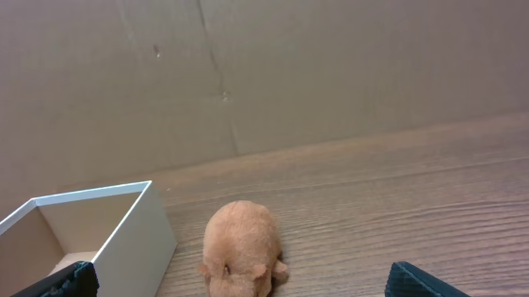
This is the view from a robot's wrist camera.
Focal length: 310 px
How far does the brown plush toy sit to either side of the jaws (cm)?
right 0.3 centimeters
